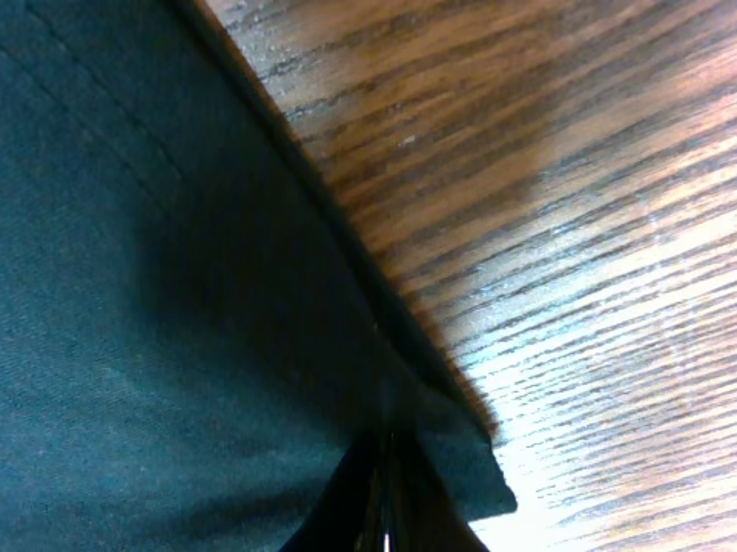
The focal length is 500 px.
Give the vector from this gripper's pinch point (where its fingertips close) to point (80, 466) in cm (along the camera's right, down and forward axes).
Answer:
(-6.1, 0.4, 0.7)

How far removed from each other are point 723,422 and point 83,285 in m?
0.115

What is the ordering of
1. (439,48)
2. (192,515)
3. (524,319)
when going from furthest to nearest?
(192,515) > (524,319) > (439,48)

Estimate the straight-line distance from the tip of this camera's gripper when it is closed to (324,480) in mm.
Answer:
15

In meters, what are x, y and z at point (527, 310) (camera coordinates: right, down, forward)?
(0.026, 0.006, 0.079)

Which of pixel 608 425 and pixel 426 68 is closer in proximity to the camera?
pixel 426 68

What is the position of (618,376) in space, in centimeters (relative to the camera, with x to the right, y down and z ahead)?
(4.4, 1.8, 8.6)

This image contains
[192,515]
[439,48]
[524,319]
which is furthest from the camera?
[192,515]

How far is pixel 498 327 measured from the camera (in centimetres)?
8.1

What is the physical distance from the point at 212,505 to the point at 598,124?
0.105 meters

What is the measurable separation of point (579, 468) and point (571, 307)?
4.2 centimetres

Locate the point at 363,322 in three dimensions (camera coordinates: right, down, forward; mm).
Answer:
(-1, 7, 79)

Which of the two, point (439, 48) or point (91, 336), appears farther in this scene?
point (91, 336)

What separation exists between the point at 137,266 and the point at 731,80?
0.273ft

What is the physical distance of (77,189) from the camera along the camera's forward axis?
0.221ft

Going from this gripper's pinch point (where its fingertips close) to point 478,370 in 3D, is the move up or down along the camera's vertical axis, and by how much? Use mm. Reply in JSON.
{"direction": "up", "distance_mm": 18}

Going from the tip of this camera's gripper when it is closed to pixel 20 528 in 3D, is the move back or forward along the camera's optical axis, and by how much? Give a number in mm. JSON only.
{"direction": "forward", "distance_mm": 20}

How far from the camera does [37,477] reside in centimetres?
10.4

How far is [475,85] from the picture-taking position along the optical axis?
6.1 centimetres

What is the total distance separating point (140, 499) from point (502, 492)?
3.05 inches

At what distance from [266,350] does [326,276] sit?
0.70 inches

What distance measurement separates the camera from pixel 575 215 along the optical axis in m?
0.070

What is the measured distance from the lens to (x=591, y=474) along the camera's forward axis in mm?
101

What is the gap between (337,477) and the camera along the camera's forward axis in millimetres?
72

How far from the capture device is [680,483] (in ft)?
0.336

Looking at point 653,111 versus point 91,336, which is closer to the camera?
point 653,111

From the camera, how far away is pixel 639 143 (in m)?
0.064
